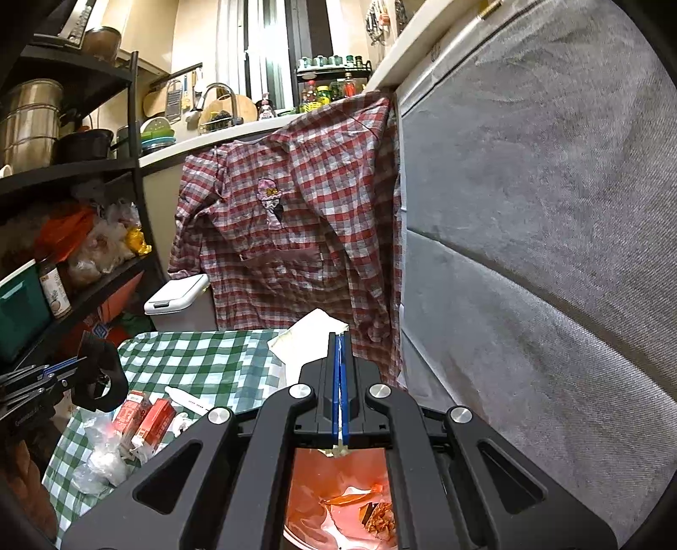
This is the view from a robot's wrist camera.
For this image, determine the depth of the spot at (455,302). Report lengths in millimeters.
283

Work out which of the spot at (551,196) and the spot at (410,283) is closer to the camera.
spot at (551,196)

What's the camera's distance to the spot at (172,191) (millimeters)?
754

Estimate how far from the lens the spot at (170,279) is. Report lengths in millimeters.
884

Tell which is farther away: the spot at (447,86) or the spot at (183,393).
spot at (183,393)

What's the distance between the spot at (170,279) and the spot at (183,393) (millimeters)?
671

